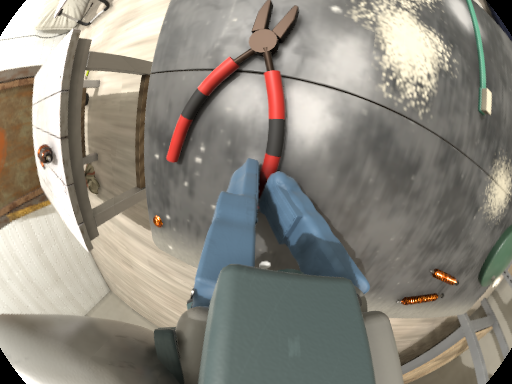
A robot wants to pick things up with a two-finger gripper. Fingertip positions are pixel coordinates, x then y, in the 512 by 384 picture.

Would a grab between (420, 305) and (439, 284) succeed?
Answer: Yes

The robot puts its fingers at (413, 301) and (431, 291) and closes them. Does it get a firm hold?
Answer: No

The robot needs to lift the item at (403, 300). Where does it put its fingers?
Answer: [[412, 306], [427, 286]]

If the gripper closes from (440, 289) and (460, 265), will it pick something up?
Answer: Yes

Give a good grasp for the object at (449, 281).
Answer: [[434, 283], [450, 265]]

